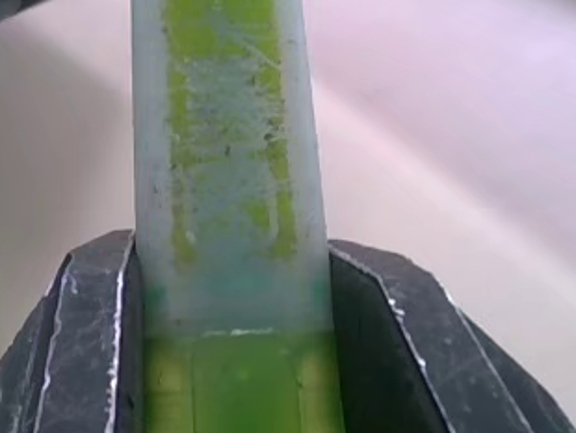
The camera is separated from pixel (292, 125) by 0.094m.
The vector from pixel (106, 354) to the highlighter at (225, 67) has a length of 0.044m.
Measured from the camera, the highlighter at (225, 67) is 0.095m away.
